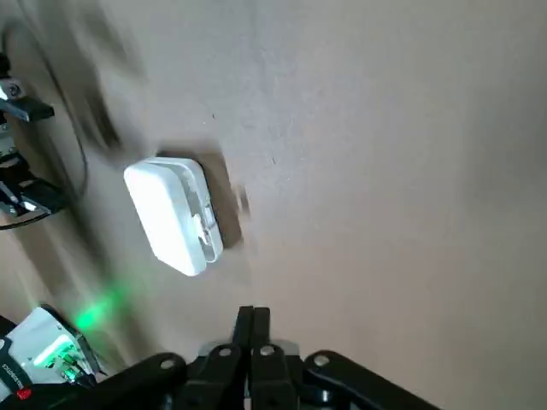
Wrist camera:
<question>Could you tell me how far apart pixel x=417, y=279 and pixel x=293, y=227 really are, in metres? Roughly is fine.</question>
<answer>0.11 m</answer>
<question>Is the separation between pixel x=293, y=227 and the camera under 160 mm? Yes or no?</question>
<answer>no</answer>
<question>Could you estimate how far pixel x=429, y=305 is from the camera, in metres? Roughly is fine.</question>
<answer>0.26 m</answer>
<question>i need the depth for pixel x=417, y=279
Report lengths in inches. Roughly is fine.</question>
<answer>10 in</answer>
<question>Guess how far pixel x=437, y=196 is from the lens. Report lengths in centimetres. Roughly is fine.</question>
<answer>21 cm</answer>
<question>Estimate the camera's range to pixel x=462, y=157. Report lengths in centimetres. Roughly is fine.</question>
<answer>19 cm</answer>
